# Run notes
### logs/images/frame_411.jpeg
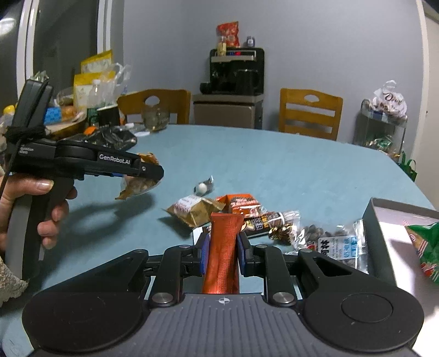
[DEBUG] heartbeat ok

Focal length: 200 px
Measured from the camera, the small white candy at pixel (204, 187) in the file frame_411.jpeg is 31.2cm away.
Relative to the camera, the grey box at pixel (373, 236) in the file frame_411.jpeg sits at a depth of 19.1cm.
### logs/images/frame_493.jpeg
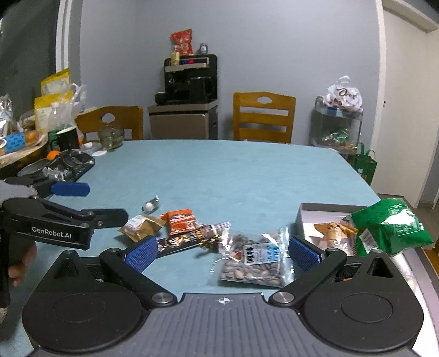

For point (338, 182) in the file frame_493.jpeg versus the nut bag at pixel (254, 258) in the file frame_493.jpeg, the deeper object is point (338, 182) in the file frame_493.jpeg.
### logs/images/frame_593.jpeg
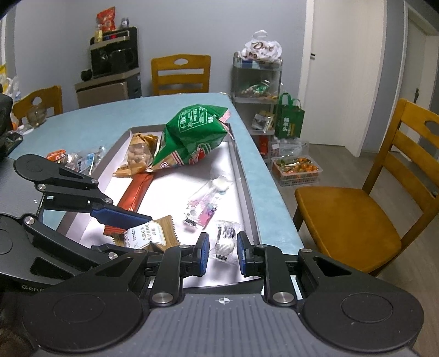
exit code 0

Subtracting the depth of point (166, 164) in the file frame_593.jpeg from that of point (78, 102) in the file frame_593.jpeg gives 78.6cm.
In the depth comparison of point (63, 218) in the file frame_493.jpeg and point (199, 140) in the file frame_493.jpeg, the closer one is point (63, 218) in the file frame_493.jpeg.
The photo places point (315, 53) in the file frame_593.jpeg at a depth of 136.3cm.
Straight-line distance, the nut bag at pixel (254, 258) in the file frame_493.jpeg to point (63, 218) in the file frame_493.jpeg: 20.6cm.
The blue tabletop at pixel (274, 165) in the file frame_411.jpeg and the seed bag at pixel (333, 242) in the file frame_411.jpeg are 25.5cm apart.
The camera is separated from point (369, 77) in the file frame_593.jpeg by 143.7cm.
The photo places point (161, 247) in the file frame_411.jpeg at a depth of 22.3cm.
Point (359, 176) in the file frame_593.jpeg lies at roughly 162.5cm from the camera.
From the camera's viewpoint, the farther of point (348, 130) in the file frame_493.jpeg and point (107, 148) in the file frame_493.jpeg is point (348, 130) in the file frame_493.jpeg.
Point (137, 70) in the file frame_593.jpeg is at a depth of 123.2cm.
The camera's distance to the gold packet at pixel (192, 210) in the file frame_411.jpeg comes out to 24.1cm.
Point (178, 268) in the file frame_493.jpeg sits 24.2cm from the camera.
